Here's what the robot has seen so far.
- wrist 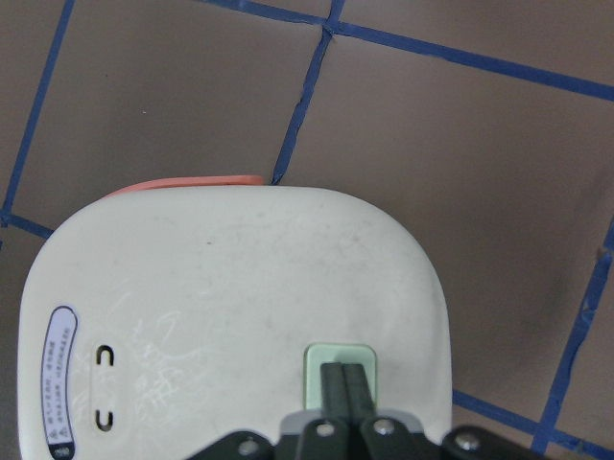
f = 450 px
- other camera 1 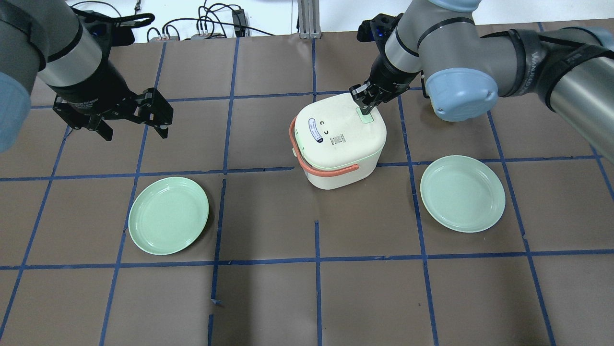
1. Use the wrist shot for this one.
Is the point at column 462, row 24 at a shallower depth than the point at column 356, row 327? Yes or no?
No.
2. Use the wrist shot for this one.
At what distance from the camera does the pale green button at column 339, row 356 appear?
15.7 cm.
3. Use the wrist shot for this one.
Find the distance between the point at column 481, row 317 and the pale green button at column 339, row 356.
20.3 cm.
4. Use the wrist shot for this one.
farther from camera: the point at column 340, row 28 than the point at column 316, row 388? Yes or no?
Yes.
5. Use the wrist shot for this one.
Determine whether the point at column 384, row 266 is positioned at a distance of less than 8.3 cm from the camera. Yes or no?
No.
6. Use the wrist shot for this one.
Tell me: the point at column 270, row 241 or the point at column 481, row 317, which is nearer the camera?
The point at column 270, row 241.
